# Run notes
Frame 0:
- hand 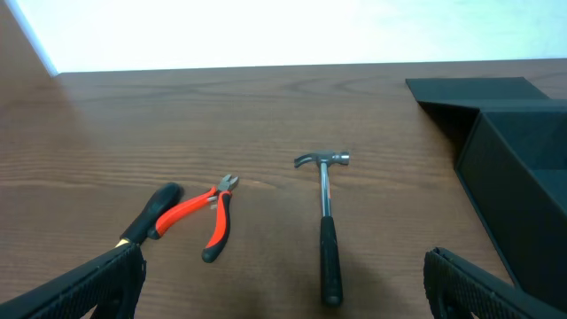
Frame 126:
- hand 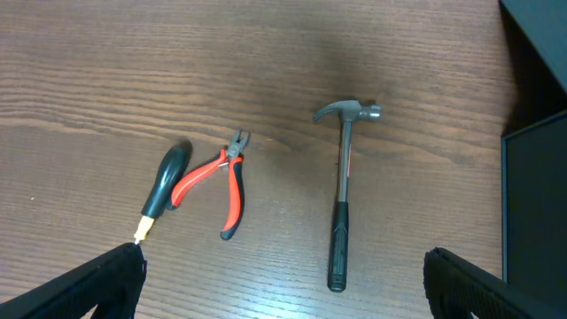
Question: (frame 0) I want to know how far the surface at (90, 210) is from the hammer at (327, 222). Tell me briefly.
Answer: Roughly 26.0 cm.

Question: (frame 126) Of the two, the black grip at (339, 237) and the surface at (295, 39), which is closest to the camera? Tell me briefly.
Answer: Closer: the black grip at (339, 237)

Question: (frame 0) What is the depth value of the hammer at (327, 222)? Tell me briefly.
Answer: Around 27.6 cm.

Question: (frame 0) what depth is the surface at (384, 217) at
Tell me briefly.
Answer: Around 28.9 cm.

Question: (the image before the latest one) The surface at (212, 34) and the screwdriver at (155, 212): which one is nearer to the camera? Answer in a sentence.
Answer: The screwdriver at (155, 212) sits closer.

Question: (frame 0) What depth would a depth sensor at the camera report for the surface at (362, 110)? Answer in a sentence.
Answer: It's roughly 44.5 cm from the lens.

